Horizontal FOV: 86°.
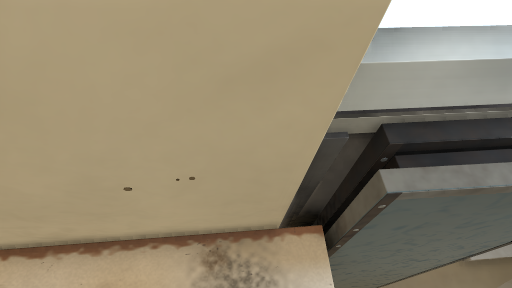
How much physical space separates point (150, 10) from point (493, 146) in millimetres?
347

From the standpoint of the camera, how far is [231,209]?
0.282m

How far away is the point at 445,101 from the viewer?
0.245 m

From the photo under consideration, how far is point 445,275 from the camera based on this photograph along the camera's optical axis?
1049 millimetres

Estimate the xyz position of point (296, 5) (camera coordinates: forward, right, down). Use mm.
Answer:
(89, 13, -45)

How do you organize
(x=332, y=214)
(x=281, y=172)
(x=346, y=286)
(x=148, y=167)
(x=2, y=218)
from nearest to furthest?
(x=148, y=167) < (x=281, y=172) < (x=2, y=218) < (x=332, y=214) < (x=346, y=286)

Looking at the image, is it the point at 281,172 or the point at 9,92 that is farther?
the point at 281,172

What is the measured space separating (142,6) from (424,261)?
2.251 ft

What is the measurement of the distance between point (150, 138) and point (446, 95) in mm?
240

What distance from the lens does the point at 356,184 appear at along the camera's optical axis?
34.2 cm

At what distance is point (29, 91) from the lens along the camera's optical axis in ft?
0.370

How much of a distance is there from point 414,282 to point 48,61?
127.0cm

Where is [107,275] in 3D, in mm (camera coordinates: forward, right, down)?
(336, -180, 160)

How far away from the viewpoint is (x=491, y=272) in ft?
3.482

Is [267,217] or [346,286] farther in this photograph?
[346,286]

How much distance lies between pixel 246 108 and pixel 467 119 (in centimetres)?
26.7

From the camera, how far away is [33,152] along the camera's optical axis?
0.154m

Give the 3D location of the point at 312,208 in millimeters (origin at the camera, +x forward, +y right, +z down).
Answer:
(657, 134, 153)

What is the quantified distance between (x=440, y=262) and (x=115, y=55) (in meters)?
0.738

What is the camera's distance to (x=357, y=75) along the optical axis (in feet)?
0.675

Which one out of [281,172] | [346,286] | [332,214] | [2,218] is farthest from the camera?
[346,286]

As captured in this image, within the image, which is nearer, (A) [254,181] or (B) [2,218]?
(A) [254,181]

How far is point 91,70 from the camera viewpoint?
0.106 meters
